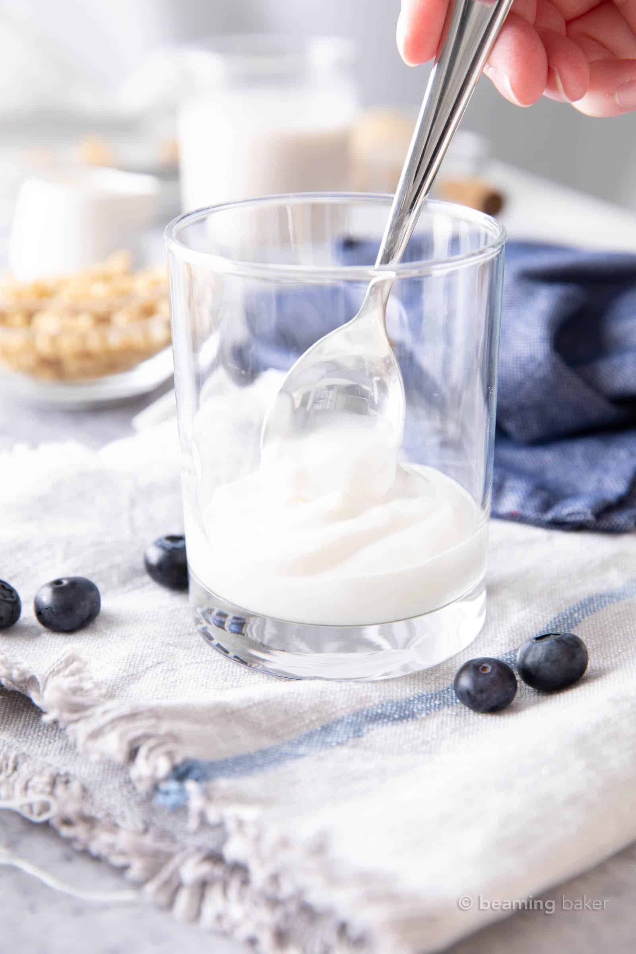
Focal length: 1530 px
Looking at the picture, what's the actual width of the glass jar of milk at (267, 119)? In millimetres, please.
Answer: approximately 79 mm
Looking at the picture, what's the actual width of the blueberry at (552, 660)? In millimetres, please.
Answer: approximately 16 mm
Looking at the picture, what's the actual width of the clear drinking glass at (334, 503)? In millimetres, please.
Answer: approximately 73 mm
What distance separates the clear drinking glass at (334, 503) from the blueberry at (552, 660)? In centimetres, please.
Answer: approximately 6.1 cm
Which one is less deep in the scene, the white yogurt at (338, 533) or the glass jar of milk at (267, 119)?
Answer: the white yogurt
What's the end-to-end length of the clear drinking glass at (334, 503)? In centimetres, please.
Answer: approximately 11.2 cm
